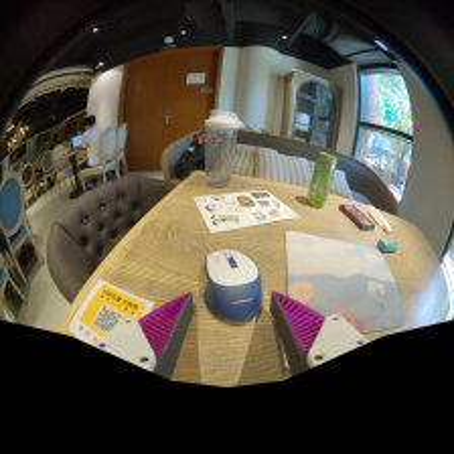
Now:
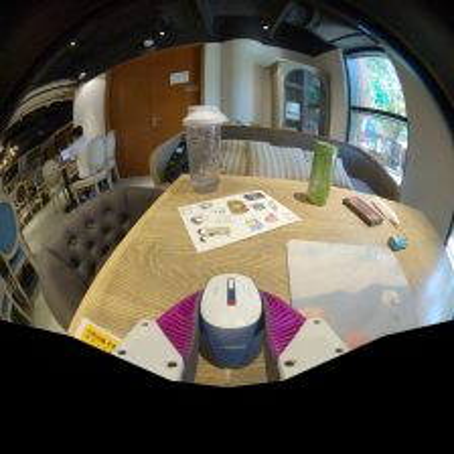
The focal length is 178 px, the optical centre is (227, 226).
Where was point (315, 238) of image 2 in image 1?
[310, 232]
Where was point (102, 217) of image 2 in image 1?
[114, 202]
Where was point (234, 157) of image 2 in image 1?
[242, 160]
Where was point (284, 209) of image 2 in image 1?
[286, 208]
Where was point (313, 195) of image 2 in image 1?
[312, 198]
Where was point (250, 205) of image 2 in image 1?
[256, 201]
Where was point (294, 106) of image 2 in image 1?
[305, 117]
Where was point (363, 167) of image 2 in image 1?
[366, 181]
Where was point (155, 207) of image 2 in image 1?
[171, 195]
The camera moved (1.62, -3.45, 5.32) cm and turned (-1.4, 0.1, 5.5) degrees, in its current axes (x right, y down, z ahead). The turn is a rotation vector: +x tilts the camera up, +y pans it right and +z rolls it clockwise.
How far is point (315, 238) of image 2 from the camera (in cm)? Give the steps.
Same point in image 1: (310, 232)
Lens distortion: too large to triangulate
Estimated depth ≈ 30.1 cm
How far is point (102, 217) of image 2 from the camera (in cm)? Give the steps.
Same point in image 1: (114, 202)
Lens distortion: too large to triangulate
Estimated depth ≈ 56.0 cm
